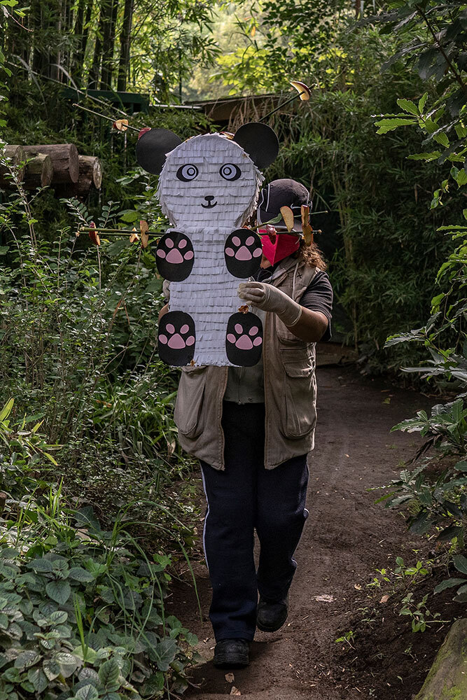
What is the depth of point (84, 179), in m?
3.96
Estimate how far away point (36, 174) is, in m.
3.62
